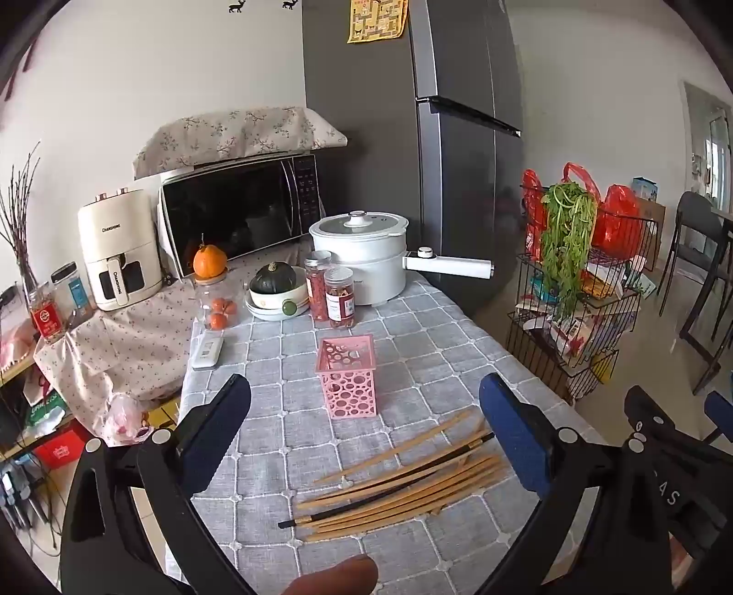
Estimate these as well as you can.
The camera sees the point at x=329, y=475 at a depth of 11.7 inches.
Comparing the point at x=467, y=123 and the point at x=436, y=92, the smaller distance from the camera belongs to the point at x=436, y=92.
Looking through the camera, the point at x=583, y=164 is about 70.5 inches away.
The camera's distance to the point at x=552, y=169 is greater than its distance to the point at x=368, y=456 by 68.4 inches.
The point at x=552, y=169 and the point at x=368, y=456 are 113.5 inches apart.
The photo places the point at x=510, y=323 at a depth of 29.5 inches.
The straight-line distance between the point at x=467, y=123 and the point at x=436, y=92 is 7.0 inches.
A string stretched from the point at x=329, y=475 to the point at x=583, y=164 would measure 114.9 inches.
